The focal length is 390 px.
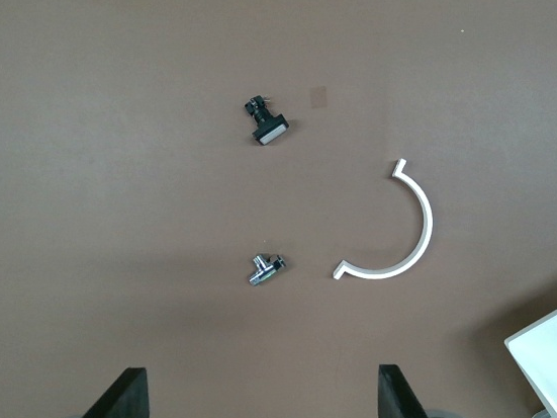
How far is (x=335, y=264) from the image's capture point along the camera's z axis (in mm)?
579

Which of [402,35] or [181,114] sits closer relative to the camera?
[402,35]

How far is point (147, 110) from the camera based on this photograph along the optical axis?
60.0 centimetres

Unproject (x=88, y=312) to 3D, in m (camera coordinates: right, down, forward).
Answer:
(-0.307, 0.167, 0.632)

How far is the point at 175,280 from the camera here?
611 mm

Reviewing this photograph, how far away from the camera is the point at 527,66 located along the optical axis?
532 millimetres

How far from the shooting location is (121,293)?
623 mm

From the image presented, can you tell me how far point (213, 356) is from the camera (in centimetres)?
61.1

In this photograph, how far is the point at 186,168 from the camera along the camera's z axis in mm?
598

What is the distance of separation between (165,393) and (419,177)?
52.0 cm

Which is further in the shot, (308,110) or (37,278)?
(37,278)

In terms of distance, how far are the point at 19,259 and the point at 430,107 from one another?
2.227 ft

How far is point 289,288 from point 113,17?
0.482 metres

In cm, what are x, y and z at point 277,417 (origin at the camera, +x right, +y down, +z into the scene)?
(-0.2, 33.0, 60.4)

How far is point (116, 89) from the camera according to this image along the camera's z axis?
1.982 ft

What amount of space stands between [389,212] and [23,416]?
0.694m

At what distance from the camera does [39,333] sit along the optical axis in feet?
2.114

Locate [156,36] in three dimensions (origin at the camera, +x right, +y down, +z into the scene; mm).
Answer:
(-180, -253, 592)

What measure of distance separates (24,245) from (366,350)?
56.8 centimetres

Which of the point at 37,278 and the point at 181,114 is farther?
the point at 37,278

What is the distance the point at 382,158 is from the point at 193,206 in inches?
11.40
